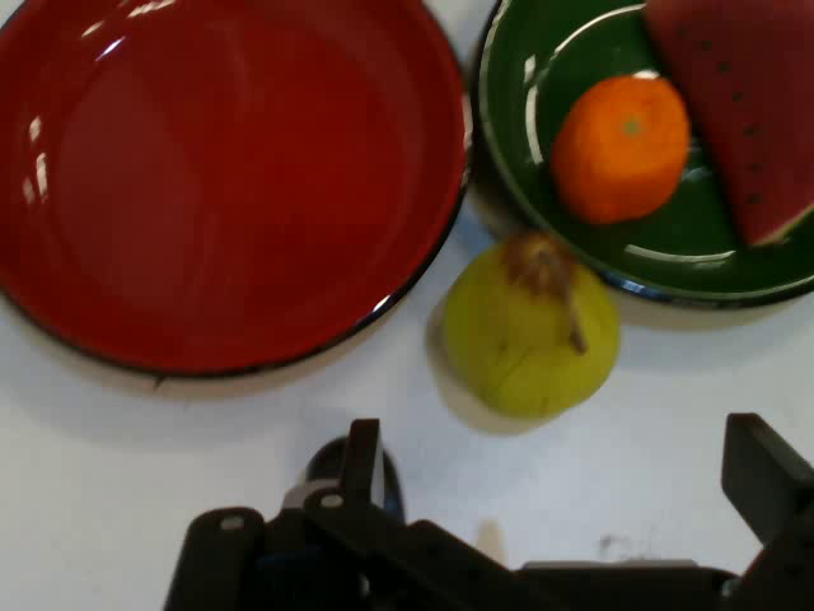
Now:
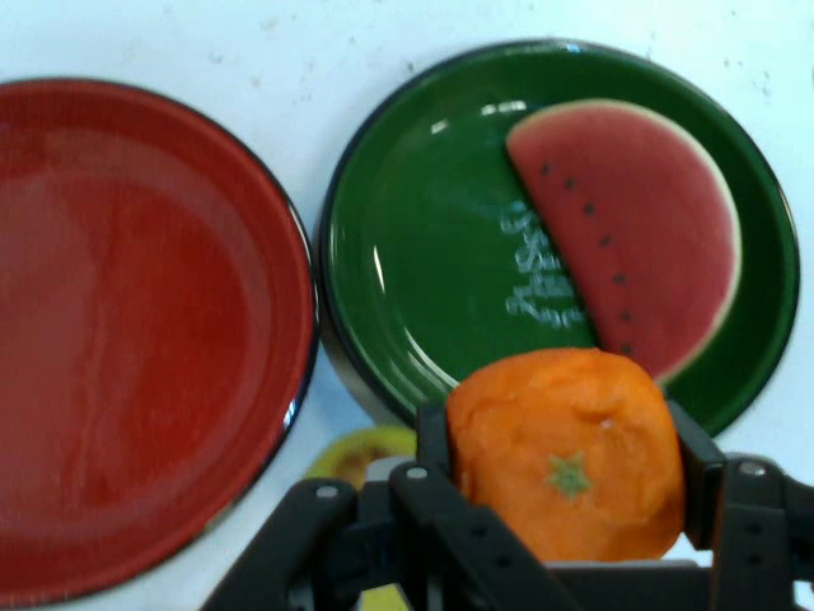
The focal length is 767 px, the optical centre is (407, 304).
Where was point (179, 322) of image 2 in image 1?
[336, 156]
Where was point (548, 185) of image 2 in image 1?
[684, 48]
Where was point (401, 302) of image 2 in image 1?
[538, 150]
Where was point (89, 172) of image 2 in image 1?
[259, 19]
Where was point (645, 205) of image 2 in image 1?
[780, 61]
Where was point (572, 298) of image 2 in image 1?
[701, 157]
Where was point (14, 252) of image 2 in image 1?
[190, 86]
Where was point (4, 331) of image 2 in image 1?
[180, 153]
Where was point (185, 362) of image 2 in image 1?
[340, 190]
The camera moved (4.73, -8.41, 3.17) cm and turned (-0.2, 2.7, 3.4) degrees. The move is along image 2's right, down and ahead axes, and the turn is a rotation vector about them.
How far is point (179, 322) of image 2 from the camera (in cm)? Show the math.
Same point in image 1: (336, 156)
Lens distortion: small
With the camera's turn undone = (336, 156) rotated by (0.2, -2.7, -3.4) degrees = (291, 158)
Parallax in y = 158 - 322 = -164 px
Pixels from centre = 158 - 304 = -146 px
Depth = (focal length × move down - pixels from centre × move ahead) / parallax = (767 × (-8.41) - (-146) × 3.17) / (-164) = (-6450.47 - (-462.82)) / (-164) = -5987.65 / (-164) = 36.5 cm
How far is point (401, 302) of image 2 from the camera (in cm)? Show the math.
Same point in image 1: (538, 150)
Lens distortion: small
With the camera's turn undone = (538, 150) rotated by (0.2, -2.7, -3.4) degrees = (492, 142)
Parallax in y = 142 - 302 = -160 px
Pixels from centre = 142 - 304 = -162 px
Depth = (focal length × move down - pixels from centre × move ahead) / parallax = (767 × (-8.41) - (-162) × 3.17) / (-160) = (-6450.47 - (-513.54)) / (-160) = -5936.93 / (-160) = 37.1 cm
